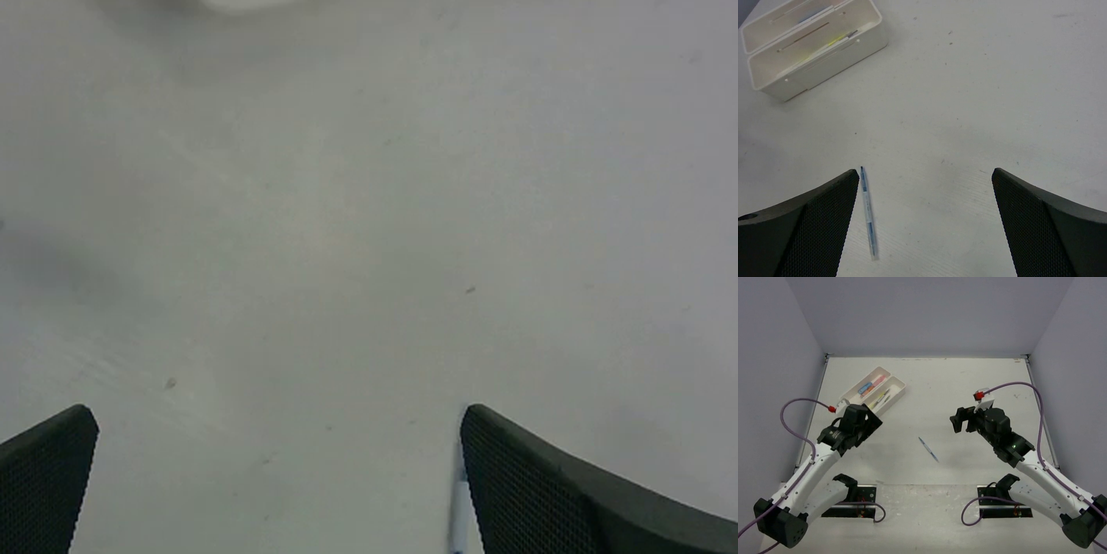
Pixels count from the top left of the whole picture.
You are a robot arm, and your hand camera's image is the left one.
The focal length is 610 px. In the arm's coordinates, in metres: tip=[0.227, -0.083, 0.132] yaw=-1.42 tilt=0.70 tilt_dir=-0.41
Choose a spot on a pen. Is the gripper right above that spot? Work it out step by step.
Pen: at (458, 540)
Going straight down, the gripper lands at: (154, 333)
Offset right in the picture ~ 0.184 m
Offset up in the picture ~ -0.153 m
Picture right, in the arm's axes = (cos(yaw), sin(yaw)) = (cos(-1.42), sin(-1.42)) = (0.150, -0.989)
Picture up, in the arm's axes = (-sin(yaw), cos(yaw)) = (0.989, 0.150)
Move = offset right * picture right + offset up * picture up = 0.184 * (0.150, -0.989) + (-0.153) * (0.989, 0.150) = (-0.124, -0.205) m
Target = tip + move = (0.227, -0.083) + (-0.124, -0.205) = (0.103, -0.288) m
Distance to move = sqrt((-0.124)**2 + (-0.205)**2) = 0.240 m
Lined up (within 0.02 m)? 0.240 >= 0.02, so no
